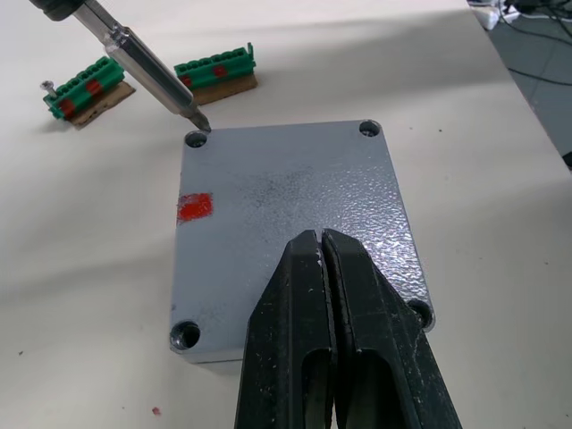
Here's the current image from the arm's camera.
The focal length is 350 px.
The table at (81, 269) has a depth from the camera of 14.6 centimeters.
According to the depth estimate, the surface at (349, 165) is 11.4 centimeters from the camera.
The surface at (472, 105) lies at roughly 19.7 centimeters from the camera.
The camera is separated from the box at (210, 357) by 8.8 centimeters.
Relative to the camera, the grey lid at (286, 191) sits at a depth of 10.9 centimeters.
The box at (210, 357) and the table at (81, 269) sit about 9.0 centimeters from each other.
